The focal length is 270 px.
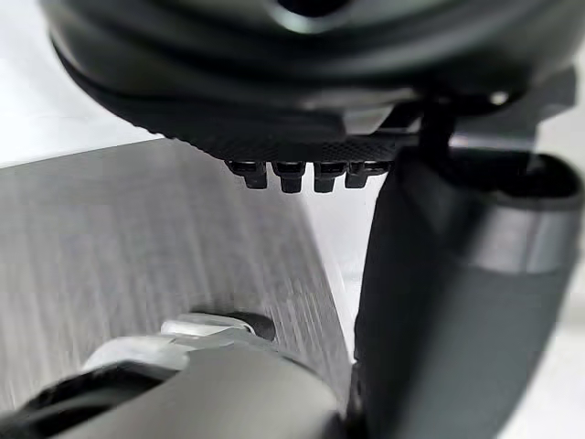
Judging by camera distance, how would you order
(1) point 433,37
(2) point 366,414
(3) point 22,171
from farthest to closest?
(3) point 22,171 > (2) point 366,414 > (1) point 433,37

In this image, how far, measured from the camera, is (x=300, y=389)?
75 millimetres

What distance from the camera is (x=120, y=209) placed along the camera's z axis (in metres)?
0.524

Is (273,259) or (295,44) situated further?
(273,259)

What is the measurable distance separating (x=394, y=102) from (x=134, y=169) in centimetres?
61.9

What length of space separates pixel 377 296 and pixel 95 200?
2.047 ft

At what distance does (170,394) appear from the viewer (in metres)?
0.063

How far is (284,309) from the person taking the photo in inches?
22.69

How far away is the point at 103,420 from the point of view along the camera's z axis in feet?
0.170

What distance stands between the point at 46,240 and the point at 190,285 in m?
0.268

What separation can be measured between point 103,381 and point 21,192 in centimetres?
65.1

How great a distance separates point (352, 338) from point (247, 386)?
52.8 cm

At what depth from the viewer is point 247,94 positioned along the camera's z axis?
4.8 centimetres

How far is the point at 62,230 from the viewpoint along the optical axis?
50.0 centimetres

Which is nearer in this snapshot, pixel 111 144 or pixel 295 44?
pixel 295 44

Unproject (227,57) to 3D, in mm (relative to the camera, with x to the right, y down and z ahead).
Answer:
(-12, -28, 43)

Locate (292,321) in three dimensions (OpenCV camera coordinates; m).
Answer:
(-0.026, 0.187, 0.575)

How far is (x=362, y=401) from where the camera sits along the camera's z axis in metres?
0.065

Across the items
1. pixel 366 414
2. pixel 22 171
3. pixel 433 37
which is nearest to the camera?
pixel 433 37

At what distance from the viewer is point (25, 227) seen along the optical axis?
19.14 inches

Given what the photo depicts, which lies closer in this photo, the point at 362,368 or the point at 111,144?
the point at 362,368

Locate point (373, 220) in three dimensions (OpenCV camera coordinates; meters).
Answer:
(0.015, -0.003, 0.060)
